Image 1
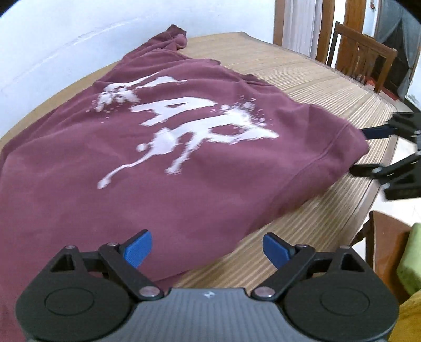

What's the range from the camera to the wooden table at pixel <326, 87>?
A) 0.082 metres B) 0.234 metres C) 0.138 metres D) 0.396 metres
D)
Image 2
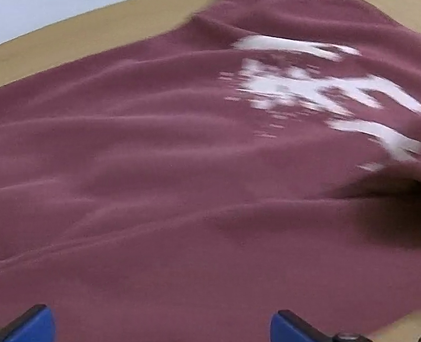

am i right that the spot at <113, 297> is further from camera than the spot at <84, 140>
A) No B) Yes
A)
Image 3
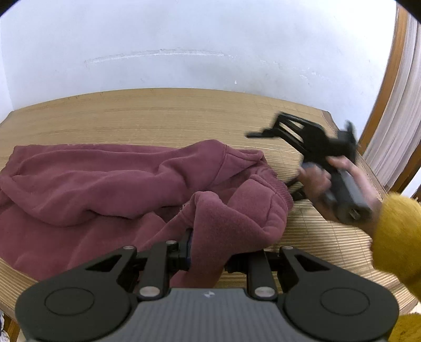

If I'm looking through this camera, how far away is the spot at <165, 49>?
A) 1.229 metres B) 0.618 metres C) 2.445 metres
B)
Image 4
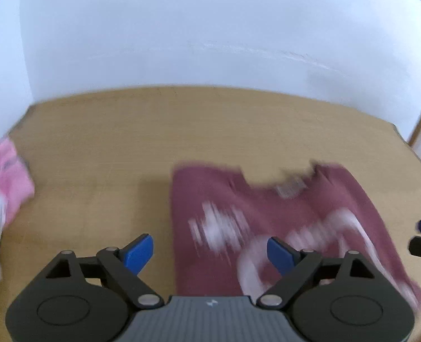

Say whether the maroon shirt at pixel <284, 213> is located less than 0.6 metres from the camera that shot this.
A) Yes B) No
A)
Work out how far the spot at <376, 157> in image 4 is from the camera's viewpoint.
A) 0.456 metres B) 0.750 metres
A)
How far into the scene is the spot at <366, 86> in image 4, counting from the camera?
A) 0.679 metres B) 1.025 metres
A)
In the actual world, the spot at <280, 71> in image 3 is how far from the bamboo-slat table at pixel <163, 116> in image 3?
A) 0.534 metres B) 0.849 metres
A)
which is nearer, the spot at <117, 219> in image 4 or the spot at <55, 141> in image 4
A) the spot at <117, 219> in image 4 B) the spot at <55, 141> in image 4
A)
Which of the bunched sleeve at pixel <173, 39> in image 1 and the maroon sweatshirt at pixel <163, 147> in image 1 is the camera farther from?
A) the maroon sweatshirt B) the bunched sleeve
B)
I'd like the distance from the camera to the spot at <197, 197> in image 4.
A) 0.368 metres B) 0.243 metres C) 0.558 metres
B)
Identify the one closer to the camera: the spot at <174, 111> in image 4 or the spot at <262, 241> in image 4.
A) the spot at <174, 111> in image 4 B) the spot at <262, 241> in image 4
B)
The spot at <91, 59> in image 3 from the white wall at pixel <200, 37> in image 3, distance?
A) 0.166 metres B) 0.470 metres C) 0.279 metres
B)
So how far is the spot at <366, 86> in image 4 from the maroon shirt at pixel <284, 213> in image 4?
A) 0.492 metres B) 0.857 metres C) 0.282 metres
B)
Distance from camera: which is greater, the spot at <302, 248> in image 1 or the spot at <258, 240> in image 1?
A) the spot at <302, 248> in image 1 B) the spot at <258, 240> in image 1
B)
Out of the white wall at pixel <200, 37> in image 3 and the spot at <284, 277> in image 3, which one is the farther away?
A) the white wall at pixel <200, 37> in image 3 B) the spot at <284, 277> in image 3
A)
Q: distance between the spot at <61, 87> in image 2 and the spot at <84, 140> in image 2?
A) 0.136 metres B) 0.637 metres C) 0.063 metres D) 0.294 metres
A)
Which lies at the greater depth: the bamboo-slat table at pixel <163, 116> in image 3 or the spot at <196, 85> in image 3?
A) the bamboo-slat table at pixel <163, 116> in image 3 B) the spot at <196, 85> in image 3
B)
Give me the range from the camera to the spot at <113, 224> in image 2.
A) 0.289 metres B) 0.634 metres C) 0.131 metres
A)
